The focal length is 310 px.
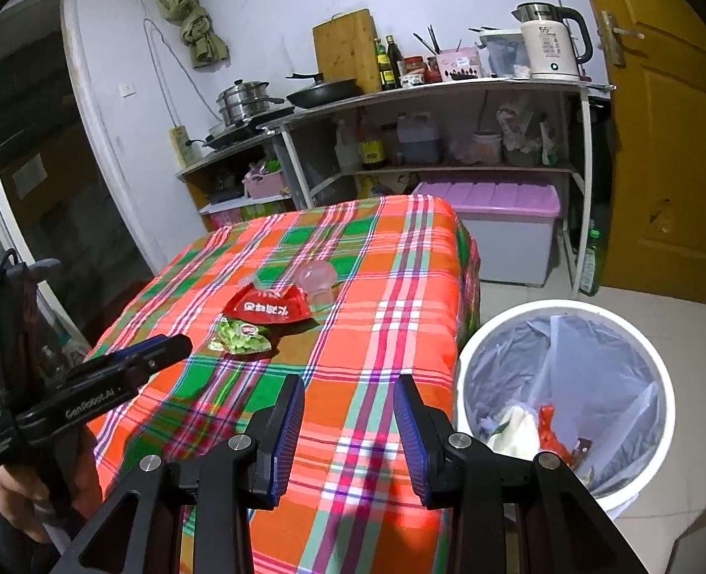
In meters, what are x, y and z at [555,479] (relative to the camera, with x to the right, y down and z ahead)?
(0.053, 0.048, 0.054)

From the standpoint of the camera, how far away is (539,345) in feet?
1.05

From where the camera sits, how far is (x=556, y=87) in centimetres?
55.0

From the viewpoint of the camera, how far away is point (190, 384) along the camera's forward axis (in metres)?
0.28

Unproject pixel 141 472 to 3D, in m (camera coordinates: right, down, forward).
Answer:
(-0.057, 0.049, 0.056)

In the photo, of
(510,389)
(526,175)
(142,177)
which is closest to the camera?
(510,389)

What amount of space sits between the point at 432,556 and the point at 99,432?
37.1cm

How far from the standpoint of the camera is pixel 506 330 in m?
0.31

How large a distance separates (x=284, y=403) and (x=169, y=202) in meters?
1.60

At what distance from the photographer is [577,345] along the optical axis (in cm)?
29.0

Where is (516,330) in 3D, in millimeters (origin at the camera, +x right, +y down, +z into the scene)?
(189, 47, 315)

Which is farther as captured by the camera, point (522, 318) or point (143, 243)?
point (143, 243)

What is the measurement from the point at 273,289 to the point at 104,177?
1.46m

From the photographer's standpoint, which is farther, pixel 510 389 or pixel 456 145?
pixel 456 145

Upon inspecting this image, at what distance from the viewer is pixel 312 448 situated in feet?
0.63

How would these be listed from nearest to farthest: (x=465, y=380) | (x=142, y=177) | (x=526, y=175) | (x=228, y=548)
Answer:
(x=228, y=548), (x=465, y=380), (x=526, y=175), (x=142, y=177)

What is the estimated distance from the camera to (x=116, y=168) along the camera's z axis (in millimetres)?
1047

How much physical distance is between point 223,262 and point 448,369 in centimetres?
43.8

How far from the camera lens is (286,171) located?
1.09 metres

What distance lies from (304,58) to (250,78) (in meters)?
0.38

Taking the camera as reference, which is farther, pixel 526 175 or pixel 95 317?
pixel 95 317

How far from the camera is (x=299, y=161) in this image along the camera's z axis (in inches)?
43.81

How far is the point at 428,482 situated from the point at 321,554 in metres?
0.13
